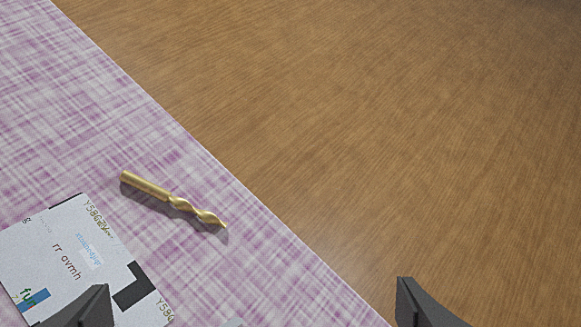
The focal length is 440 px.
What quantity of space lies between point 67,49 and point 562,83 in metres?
2.31

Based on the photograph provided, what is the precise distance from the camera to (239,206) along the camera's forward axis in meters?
0.27

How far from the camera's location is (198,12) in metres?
1.39

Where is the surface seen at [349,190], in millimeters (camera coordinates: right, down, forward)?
(165, 75, 1236)

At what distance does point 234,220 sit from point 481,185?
1369 millimetres

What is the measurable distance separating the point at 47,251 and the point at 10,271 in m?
0.02

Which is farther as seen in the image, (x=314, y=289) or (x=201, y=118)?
(x=201, y=118)

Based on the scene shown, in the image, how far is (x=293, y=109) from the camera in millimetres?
1323

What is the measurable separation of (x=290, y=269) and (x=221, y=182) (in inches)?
2.74

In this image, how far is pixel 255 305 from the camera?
0.803 feet

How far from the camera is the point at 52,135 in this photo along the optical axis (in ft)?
0.83

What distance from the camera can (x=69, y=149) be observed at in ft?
0.83

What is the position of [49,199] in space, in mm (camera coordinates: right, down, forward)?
(-128, 19, 234)

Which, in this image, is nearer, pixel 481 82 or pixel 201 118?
pixel 201 118

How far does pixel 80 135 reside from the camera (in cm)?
25.9

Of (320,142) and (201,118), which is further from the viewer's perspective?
(320,142)

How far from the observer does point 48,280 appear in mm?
213
